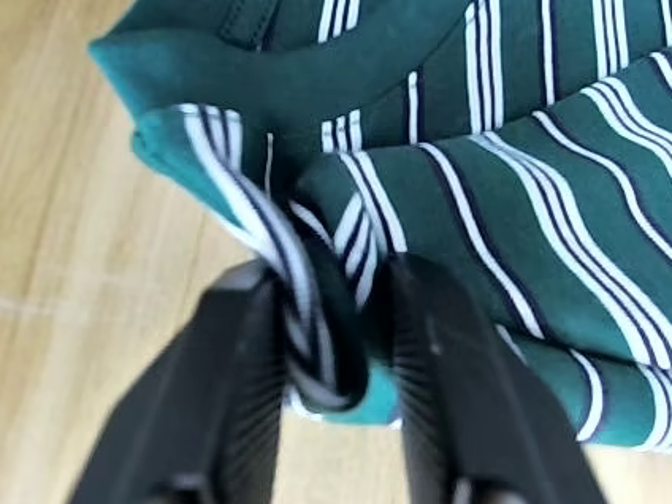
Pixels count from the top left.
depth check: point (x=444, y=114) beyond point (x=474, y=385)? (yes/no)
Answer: Yes.
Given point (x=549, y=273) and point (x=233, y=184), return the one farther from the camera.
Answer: Point (x=549, y=273).
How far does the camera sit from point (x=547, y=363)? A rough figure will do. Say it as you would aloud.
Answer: Eleven centimetres.
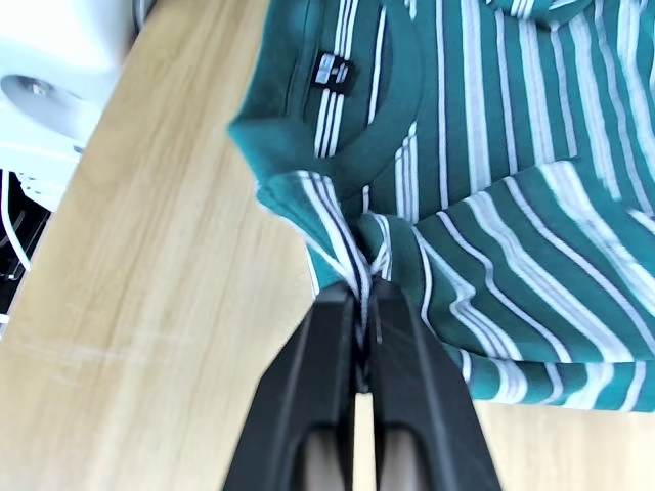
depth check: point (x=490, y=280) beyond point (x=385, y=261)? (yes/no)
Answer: Yes.
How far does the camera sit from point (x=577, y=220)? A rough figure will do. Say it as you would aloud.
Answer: Fourteen centimetres.
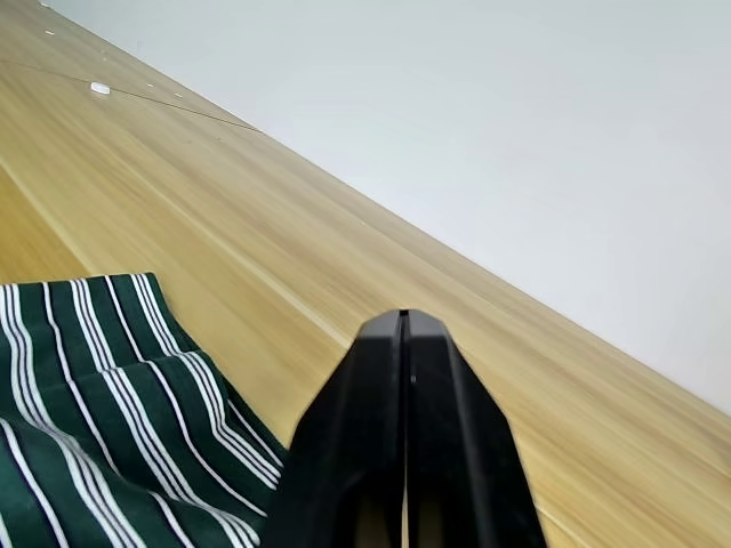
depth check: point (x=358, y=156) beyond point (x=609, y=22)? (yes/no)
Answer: Yes.
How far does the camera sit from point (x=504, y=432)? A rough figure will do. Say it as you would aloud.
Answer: Six centimetres.
